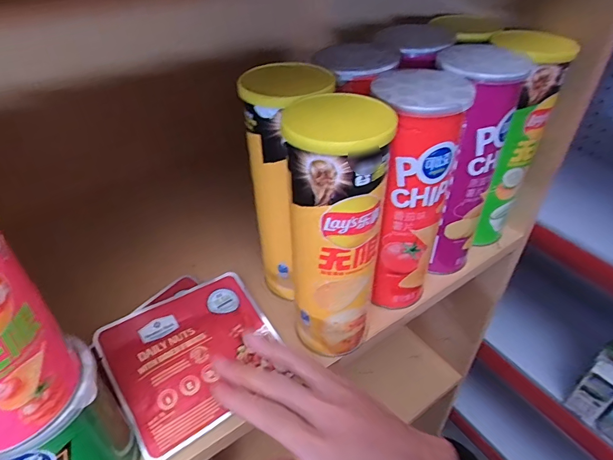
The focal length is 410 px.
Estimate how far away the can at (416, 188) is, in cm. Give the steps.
Endpoints: (409, 69), (410, 306)
Physical size ~ 20.4 cm
Apparent size = sqrt((410 - 409)**2 + (306 - 69)**2) = 237 px
Depth = focal length * physical size / apparent size = 410 * 20.4 / 237 = 35.3 cm
